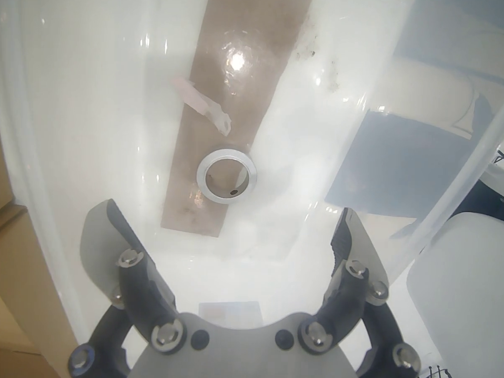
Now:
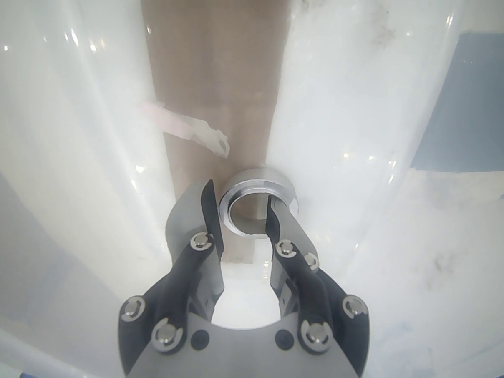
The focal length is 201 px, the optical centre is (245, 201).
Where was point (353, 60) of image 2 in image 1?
[315, 95]
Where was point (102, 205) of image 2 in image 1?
[97, 154]
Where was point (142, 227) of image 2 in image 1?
[129, 185]
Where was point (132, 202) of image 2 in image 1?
[130, 157]
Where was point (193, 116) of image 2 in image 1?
[211, 99]
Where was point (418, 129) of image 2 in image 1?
[344, 146]
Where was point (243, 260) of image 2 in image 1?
[211, 233]
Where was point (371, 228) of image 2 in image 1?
[310, 213]
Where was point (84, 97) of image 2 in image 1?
[130, 58]
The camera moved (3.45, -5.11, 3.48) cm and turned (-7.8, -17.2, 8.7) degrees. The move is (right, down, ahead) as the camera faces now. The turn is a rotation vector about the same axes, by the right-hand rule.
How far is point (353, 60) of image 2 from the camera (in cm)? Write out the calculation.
Same point in image 1: (315, 95)
Lens distortion: too large to triangulate
Estimated depth ≈ 9.1 cm
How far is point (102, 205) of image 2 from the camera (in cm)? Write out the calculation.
Same point in image 1: (97, 154)
Lens distortion: small
With the camera's turn undone = (97, 154) rotated by (7.8, 17.2, -8.7) degrees = (166, 150)
Disparity in x = 166 - 102 = 64 px
Pixels from centre = 166 - 245 = -79 px
Depth = (focal length · move right - pixels from centre · move ahead) / disparity = (201 · 3.45 - (-79) · 3.48) / 64 = (693.45 - (-274.92)) / 64 = 968.37 / 64 = 15.1 cm
